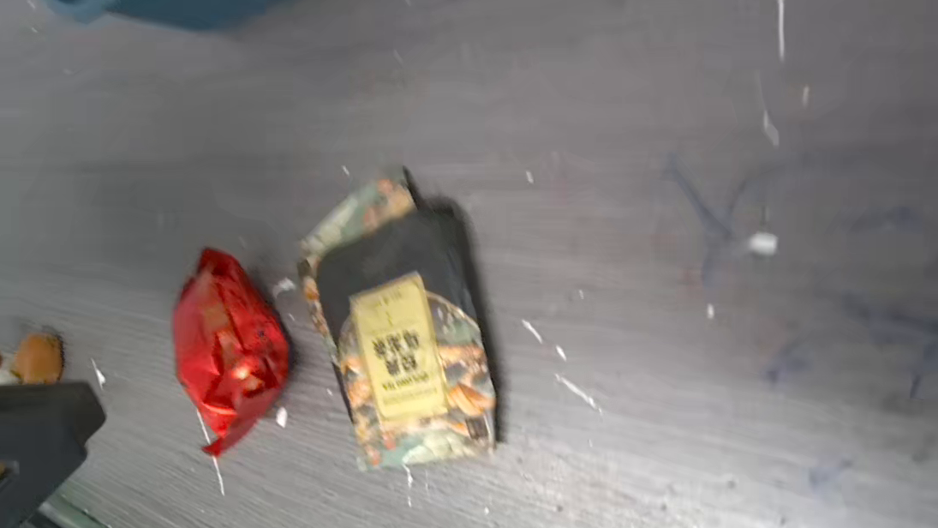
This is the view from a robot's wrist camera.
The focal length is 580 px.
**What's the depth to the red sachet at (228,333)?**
26.5 cm

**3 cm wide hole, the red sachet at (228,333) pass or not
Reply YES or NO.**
NO

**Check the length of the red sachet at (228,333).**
7.9 cm

